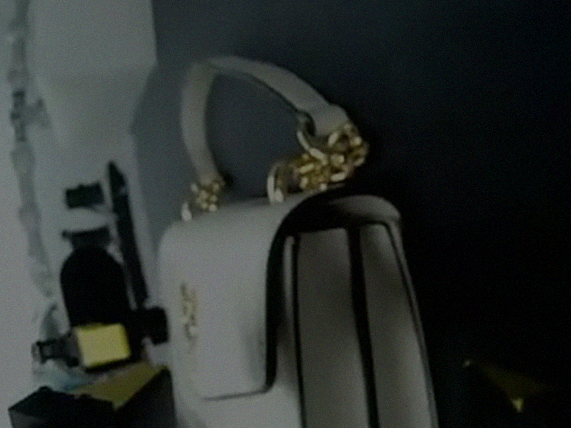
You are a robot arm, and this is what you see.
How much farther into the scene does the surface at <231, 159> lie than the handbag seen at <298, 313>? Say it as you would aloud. Sixteen centimetres
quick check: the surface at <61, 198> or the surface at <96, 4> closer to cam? The surface at <96, 4>
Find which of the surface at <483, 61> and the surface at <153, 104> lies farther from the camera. The surface at <153, 104>
